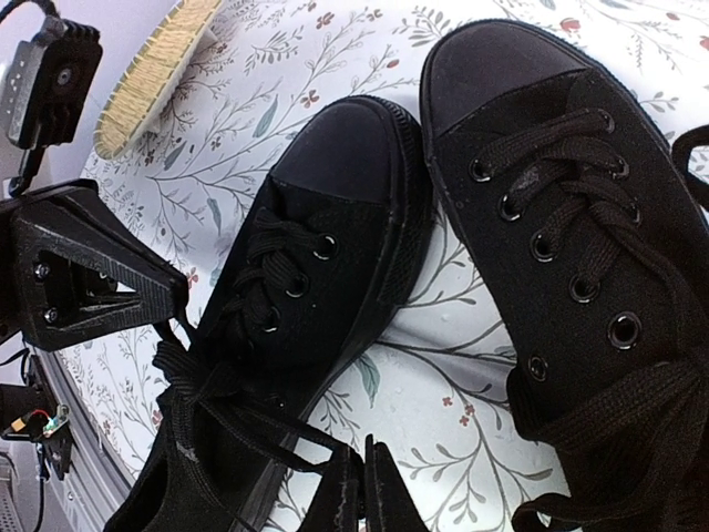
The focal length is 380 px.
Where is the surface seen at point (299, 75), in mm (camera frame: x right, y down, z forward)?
(-39, -128, 235)

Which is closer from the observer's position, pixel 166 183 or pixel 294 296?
pixel 294 296

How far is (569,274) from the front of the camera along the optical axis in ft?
0.289

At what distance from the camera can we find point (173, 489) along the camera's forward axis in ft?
0.395

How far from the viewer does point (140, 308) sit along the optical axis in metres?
0.132

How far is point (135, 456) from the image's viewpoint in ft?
0.753

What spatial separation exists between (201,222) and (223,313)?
0.392 ft

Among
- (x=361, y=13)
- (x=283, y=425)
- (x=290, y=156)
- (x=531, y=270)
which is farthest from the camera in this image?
(x=361, y=13)

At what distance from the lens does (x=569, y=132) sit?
0.096 metres

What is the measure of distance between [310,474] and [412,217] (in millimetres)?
128

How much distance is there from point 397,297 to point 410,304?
0.013 meters

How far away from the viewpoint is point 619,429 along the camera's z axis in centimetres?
5.9

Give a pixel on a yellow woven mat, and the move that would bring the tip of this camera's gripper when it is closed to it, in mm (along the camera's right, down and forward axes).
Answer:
[155,78], offset (-229, -263, 258)

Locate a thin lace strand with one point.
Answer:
[268,423]

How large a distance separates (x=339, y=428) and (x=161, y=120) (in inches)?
13.20

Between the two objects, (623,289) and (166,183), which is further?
(166,183)

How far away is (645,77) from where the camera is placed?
0.125 metres

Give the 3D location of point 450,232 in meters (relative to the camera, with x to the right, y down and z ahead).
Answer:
(0.040, -0.014, 0.159)

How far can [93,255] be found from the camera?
0.395ft
